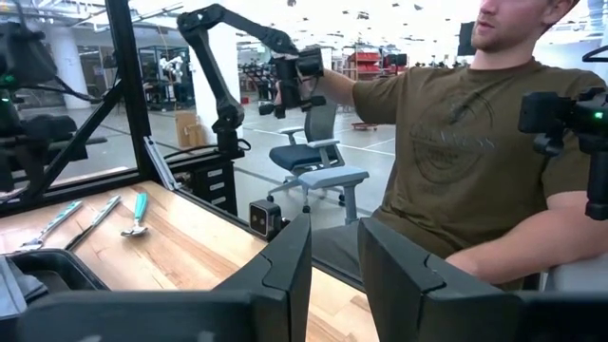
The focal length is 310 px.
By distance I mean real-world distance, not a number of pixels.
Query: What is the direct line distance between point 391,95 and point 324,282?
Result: 467 mm.
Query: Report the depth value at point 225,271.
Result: 398 mm.
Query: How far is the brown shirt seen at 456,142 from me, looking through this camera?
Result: 561 mm.
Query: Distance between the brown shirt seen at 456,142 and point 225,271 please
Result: 452 mm.
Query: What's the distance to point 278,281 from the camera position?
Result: 61 mm.
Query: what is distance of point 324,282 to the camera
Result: 377 mm.
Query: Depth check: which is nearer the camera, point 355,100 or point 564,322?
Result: Point 564,322.
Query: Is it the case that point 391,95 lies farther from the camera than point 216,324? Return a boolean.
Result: True
